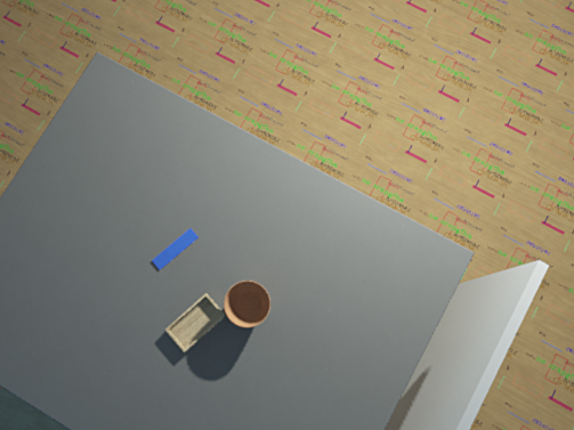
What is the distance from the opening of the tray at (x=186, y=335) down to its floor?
0.015 m
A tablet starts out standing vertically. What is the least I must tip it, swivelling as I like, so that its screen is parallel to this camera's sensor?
77 degrees
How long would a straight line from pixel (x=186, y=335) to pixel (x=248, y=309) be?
0.136 m
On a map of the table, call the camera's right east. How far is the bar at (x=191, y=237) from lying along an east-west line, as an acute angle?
42 degrees
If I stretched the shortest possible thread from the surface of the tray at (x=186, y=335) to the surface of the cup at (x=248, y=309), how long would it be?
0.014 m
